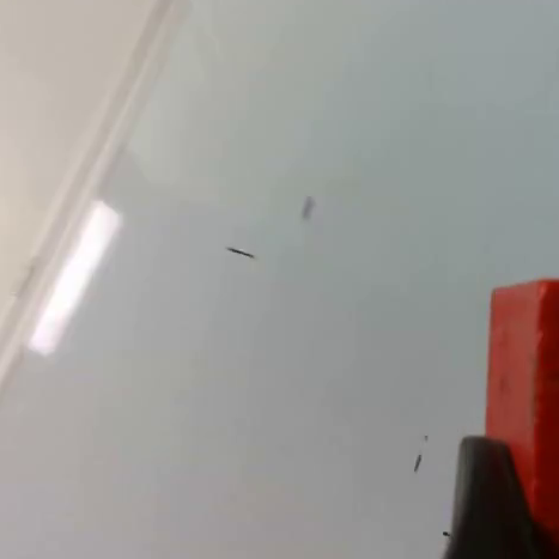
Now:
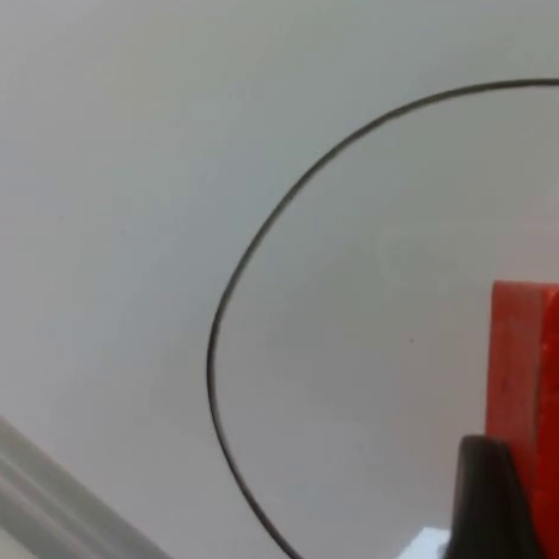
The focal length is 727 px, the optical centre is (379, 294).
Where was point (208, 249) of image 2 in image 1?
out of view
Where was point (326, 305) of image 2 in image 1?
out of view
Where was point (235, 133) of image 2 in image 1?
out of view
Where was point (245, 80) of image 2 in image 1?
out of view
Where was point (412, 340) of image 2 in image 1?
out of view
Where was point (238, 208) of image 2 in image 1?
out of view
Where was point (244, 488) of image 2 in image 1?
out of view
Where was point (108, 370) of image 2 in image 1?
out of view
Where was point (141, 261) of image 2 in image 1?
out of view
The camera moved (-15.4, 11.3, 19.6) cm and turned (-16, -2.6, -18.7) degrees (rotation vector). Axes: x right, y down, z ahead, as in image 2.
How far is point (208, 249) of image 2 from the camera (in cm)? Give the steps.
In image 1: out of view, so can't triangulate
Estimated depth ≈ 13.9 cm
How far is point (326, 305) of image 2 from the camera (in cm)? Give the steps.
In image 1: out of view, so can't triangulate
Estimated depth ≈ 13.9 cm
